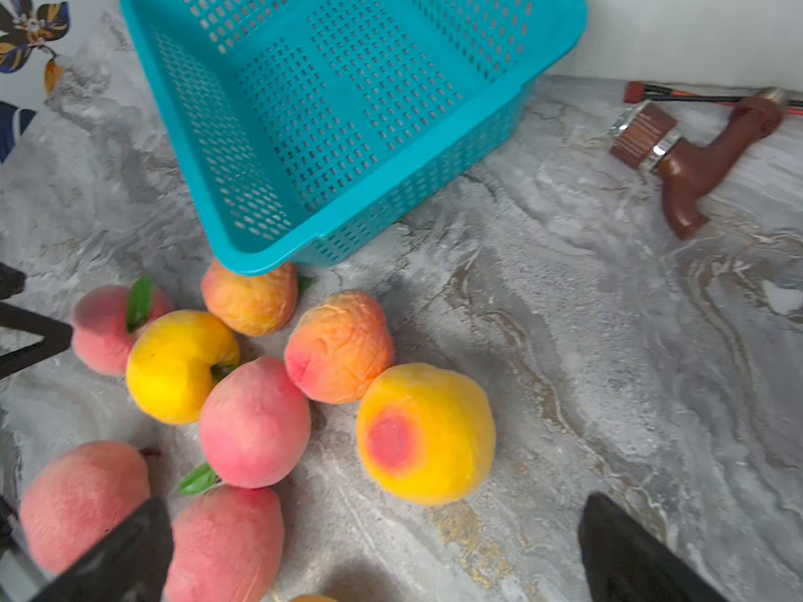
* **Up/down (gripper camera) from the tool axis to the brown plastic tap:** Up.
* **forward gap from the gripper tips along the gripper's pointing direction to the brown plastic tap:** 22.0 cm.
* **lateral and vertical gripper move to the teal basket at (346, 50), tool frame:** Left by 3.8 cm; up by 9.7 cm.
